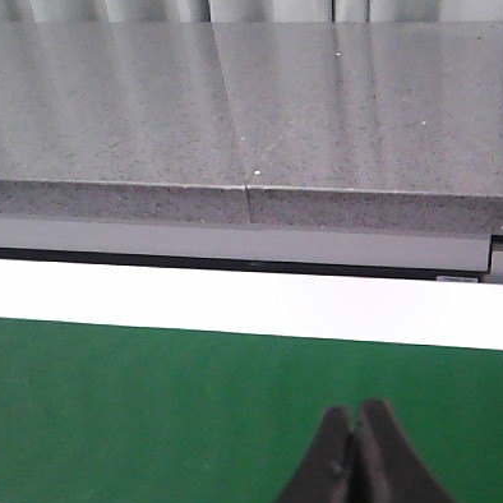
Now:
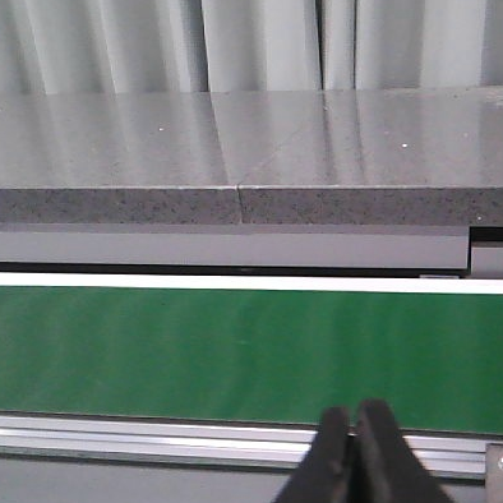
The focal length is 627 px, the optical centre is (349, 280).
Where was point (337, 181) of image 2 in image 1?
[352, 182]
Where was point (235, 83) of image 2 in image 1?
[239, 10]
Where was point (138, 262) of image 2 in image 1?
[143, 254]
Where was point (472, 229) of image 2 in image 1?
[495, 236]
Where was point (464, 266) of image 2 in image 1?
[484, 268]
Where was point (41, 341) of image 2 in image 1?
[47, 403]
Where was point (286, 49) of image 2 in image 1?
out of view
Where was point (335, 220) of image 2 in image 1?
[348, 223]
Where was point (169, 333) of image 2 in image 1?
[178, 397]
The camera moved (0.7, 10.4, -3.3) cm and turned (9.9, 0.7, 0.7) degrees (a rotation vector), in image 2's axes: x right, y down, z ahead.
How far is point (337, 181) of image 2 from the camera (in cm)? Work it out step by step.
Match in image 1: (352, 182)
Lens distortion: small
Corrected for the turn = (352, 182) rotated by (-9.9, -0.7, -0.7) degrees = (344, 291)
Parallax in y = 291 - 181 = 110 px
Pixels from centre = 291 - 280 = 11 px
Depth = (focal length · move down - pixels from centre · move ahead) / parallax = (627 · 10.4 - 11 · (-3.3)) / 110 = (6520.8 - (-36.3)) / 110 = 6557.1 / 110 = 59.6 cm
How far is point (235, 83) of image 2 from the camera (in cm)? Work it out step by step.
Match in image 1: (239, 10)
Lens distortion: small
Corrected for the turn = (239, 10) rotated by (-9.9, -0.7, -0.7) degrees = (235, 132)
Parallax in y = 132 - 83 = 49 px
Pixels from centre = 132 - 280 = -148 px
Depth = (focal length · move down - pixels from centre · move ahead) / parallax = (627 · 10.4 - (-148) · (-3.3)) / 49 = (6520.8 - 488.4) / 49 = 6032.4 / 49 = 123.1 cm
